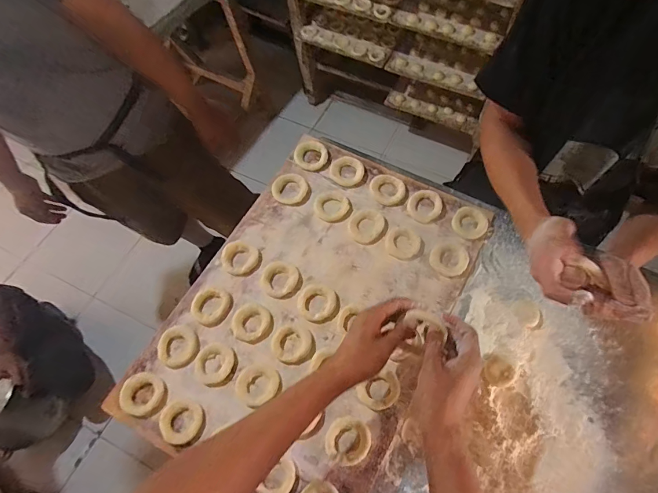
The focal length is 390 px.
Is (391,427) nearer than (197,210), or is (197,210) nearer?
(391,427)

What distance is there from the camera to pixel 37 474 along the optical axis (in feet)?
4.572

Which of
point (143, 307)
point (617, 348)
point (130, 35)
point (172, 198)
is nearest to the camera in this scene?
point (617, 348)

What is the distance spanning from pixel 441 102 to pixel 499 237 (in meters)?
1.191

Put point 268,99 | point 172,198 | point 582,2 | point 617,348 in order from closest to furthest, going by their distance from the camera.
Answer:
point 582,2, point 617,348, point 172,198, point 268,99

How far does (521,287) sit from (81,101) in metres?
1.010

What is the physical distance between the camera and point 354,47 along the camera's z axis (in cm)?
170.8

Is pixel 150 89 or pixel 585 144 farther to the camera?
pixel 150 89

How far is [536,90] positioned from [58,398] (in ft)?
5.396

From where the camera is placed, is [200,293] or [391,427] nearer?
[391,427]

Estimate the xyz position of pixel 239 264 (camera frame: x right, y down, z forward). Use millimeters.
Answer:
(-159, 33, 728)

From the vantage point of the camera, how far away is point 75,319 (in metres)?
1.680

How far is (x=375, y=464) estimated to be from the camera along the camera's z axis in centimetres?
56.4

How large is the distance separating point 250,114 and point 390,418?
72.16 inches

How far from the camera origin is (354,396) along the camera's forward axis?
0.600 meters

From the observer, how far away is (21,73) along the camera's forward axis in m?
0.851

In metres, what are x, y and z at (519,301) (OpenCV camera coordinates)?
(0.335, 0.097, 0.645)

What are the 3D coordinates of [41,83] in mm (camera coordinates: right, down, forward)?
(-595, -342, 883)

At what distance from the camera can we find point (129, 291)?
1.872 m

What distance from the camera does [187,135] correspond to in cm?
116.7

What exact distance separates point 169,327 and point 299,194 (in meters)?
0.330

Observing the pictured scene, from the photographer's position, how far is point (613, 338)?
590 mm

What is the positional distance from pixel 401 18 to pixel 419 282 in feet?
3.892
